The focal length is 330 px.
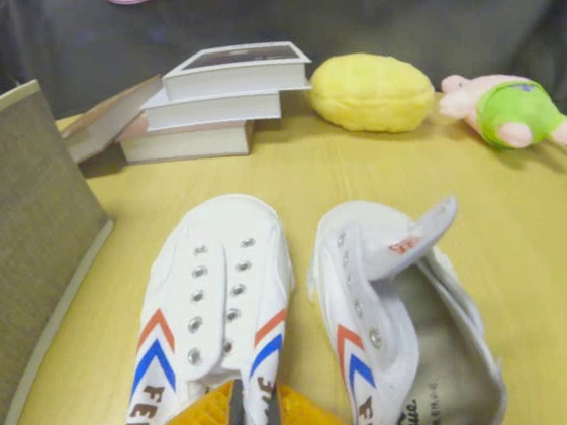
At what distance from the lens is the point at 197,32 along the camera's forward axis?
0.671 metres

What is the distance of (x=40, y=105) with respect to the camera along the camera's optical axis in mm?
191

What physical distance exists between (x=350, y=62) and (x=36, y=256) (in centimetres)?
41.2

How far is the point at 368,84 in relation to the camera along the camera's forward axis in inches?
14.14

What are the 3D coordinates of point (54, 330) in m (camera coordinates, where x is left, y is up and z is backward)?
(0.168, -0.093, -0.185)

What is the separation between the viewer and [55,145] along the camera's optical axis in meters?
0.212

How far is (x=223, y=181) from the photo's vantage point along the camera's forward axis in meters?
0.333

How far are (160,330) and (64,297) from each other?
0.379 ft

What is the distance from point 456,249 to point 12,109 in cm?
35.6

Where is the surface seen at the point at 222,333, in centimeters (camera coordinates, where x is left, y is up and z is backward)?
(3.0, -6.8, -15.1)

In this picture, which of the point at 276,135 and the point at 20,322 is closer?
the point at 20,322

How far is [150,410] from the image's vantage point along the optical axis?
0.121 meters

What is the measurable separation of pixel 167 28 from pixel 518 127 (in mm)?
761

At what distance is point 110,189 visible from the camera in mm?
339

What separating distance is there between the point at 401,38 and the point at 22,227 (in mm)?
787

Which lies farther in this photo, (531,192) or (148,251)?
(531,192)

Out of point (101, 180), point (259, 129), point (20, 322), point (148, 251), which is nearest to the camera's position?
point (20, 322)

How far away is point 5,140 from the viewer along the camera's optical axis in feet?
0.528

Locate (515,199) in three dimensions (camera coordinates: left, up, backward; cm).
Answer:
(-25.1, 2.7, -29.6)

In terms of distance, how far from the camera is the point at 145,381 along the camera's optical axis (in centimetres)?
13.2

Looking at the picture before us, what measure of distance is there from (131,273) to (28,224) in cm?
9.3

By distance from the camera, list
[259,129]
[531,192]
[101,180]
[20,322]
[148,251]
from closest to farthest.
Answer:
[20,322]
[148,251]
[531,192]
[101,180]
[259,129]

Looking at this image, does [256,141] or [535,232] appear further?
[256,141]
